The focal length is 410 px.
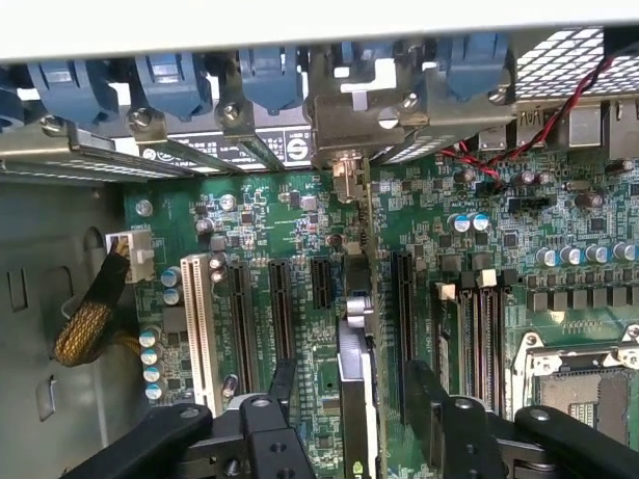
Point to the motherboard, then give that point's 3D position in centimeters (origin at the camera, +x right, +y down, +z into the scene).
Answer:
[302,225], at (-0.8, -0.7, 20.5)

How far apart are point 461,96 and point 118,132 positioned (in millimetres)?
79

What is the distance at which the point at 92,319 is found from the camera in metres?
0.141

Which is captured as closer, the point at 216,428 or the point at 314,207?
the point at 216,428

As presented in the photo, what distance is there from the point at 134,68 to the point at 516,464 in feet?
0.393

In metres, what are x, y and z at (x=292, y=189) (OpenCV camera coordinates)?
(-0.013, -0.025, 0.204)

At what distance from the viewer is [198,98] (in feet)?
0.269

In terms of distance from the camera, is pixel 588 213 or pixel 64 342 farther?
pixel 588 213

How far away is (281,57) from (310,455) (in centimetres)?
20.5

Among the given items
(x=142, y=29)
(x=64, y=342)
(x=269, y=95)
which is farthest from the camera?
(x=64, y=342)

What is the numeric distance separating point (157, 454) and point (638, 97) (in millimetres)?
216

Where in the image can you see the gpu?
(356, 377)

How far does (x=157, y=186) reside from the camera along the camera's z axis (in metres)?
0.203

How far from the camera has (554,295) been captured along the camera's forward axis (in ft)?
0.671

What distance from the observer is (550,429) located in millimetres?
91

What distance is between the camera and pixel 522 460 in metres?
0.091

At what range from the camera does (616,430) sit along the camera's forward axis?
21.7 cm

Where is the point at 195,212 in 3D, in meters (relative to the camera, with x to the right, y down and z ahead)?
(-0.062, -0.013, 0.204)

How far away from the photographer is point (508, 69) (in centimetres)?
9.2
